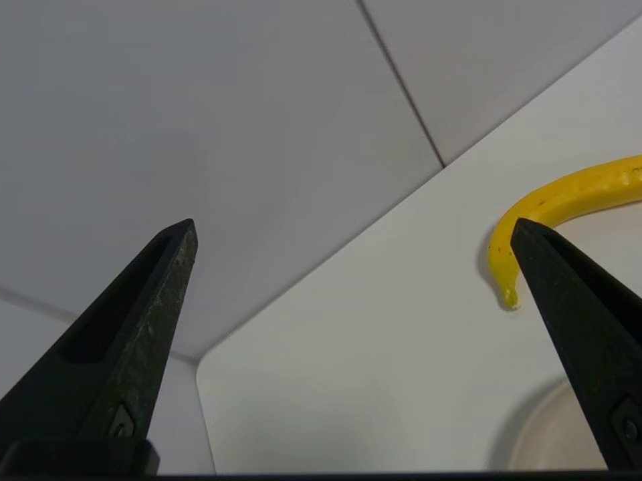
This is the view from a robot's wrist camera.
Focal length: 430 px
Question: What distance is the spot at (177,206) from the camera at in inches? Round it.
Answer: About 17 inches

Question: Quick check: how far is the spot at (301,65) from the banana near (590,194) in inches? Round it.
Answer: About 11 inches

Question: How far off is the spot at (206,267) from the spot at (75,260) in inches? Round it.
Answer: About 5 inches

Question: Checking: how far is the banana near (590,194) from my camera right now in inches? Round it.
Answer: About 14 inches

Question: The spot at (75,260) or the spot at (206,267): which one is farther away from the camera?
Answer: The spot at (206,267)

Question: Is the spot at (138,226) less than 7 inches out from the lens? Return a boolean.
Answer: False

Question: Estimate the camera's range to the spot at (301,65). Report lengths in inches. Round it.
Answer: About 15 inches

